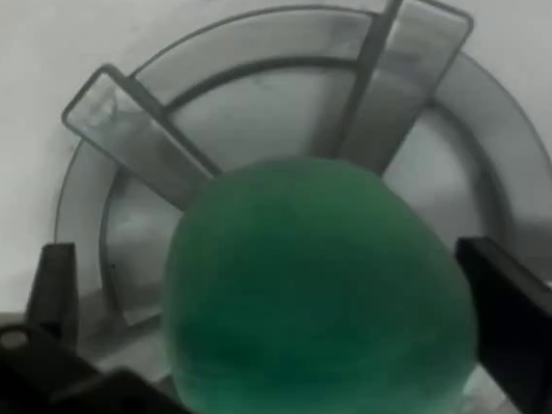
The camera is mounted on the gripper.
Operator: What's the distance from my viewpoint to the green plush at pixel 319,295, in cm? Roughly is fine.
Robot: 13 cm.
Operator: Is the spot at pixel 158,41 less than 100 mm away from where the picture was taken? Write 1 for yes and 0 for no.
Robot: 0
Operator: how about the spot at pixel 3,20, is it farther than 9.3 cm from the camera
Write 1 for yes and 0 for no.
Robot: 1
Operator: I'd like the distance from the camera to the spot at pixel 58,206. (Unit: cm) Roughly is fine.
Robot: 20 cm.
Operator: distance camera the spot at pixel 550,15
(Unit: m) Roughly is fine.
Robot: 0.19 m.
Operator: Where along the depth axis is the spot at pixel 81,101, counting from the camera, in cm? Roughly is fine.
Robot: 18 cm.
